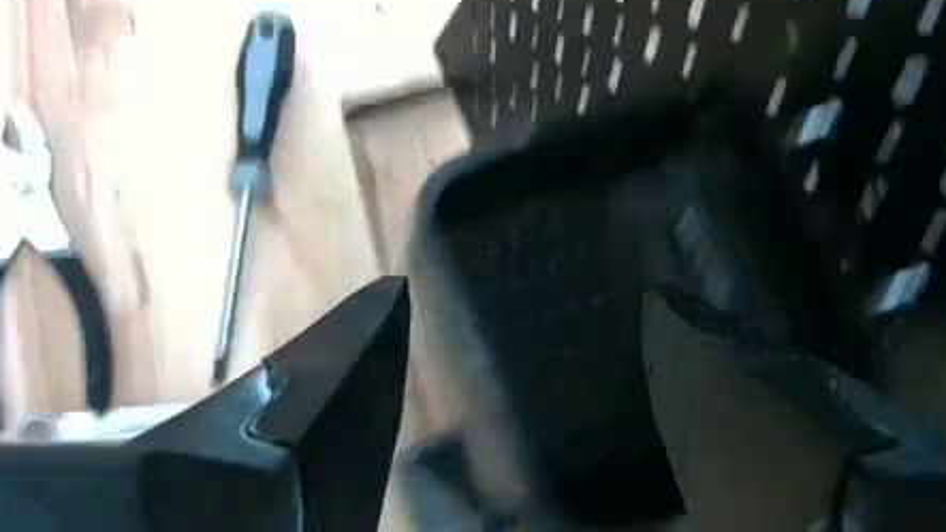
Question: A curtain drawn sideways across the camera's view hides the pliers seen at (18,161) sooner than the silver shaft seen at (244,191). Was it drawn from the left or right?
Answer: left

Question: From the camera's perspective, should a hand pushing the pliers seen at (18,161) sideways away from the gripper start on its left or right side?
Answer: right

